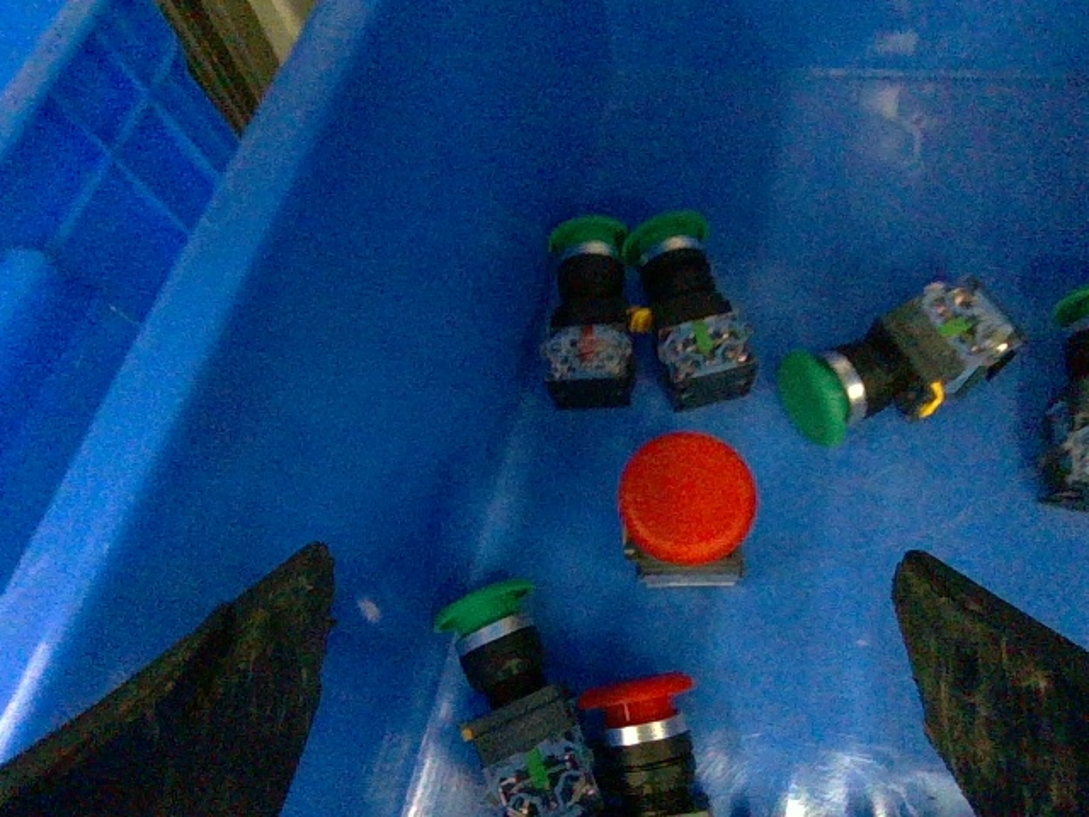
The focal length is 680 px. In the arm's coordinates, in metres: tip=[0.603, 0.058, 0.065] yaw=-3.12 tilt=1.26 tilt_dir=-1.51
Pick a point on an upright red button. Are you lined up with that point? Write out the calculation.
Upright red button: pixel (684, 499)
Going straight down, the gripper lands at: (614, 796)
Gap right in the picture ≈ 0.025 m
Gap up in the picture ≈ 0.062 m
Picture right, in the arm's axes = (cos(yaw), sin(yaw)) = (cos(-3.12), sin(-3.12)) = (-1.000, -0.022)
Picture up, in the arm's axes = (-sin(yaw), cos(yaw)) = (0.022, -1.000)
Move = gap right · picture right + gap up · picture up = 0.025 · (-1.000, -0.022) + 0.062 · (0.022, -1.000) = (-0.024, -0.063) m
Target = tip + move = (0.603, 0.058) + (-0.024, -0.063) = (0.579, -0.005) m
Distance to move = √((-0.024)² + (-0.063)²) = 0.067 m
Lined up (within 0.02 m)? 0.067 ≥ 0.02, so no
